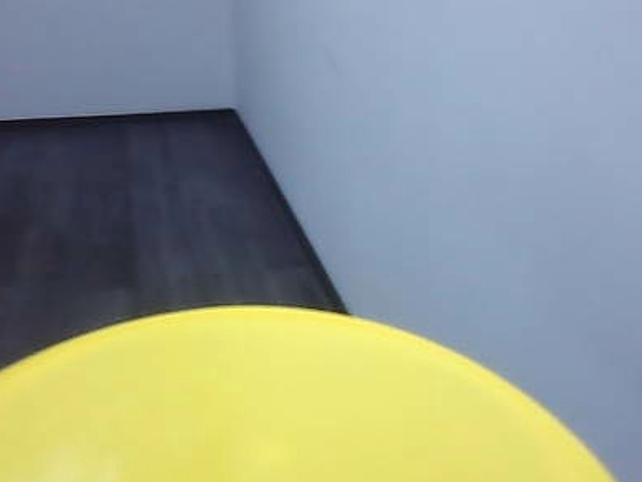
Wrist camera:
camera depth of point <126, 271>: 2.25 m
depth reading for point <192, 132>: 3.29 m
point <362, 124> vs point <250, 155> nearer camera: point <362, 124>
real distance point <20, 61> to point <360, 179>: 1.93 m
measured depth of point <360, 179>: 1.68 m
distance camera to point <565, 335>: 0.91 m
